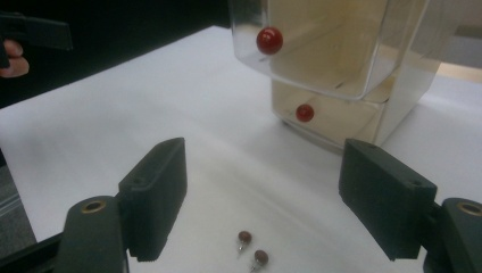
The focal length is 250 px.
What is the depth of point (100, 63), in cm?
65.1
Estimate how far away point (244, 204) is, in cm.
23.1
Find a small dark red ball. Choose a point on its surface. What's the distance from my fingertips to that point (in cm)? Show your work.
Where the fingertips would meet: pixel (260, 150), depth ≈ 11.2 cm
Small dark red ball: pixel (269, 36), depth ≈ 15.6 cm
Forward = object depth − fingertip depth = 15.6 − 11.2 = 4.4 cm
Right of the fingertips ≈ 1.0 cm
Down from the fingertips ≈ -7.0 cm
Straight-line distance = √(forward² + right² + down²) = √(4.4² + 1.0² + (-7.0)²) = 8.3 cm
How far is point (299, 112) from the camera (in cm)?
23.4
